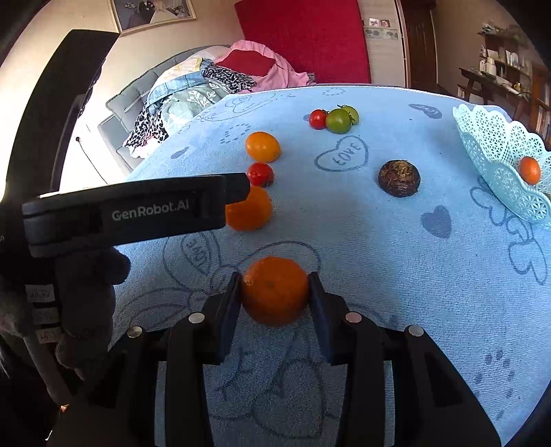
Query: Measured from the camera, is the orange mandarin at column 274, row 291 farther than the blue towel at column 379, row 258?
Result: No
Query: Which is closer to where the photo was taken from, the spot at column 404, row 191 or the spot at column 115, row 221? Tell me briefly.
Result: I'd say the spot at column 115, row 221.
Query: What's the depth of the spot at column 375, row 259 in this frame? Tell me briefly.
Result: 13.5 cm from the camera.
Query: Using depth, how far is the orange mandarin at column 274, row 291 from the blue towel at column 379, row 258? Tell me briefly.
Result: About 8.1 cm apart.
Query: Tell me how far into the scene the spot at column 243, row 207 sits, measured from the camera. Tell me briefly.
Result: Approximately 16.2 cm.
Query: More than 37 cm between the camera and the spot at column 214, row 259?
Result: No
Query: Tell me the distance from the viewpoint to the spot at column 98, row 205. Tell me briefly.
Result: 5.1 cm from the camera.
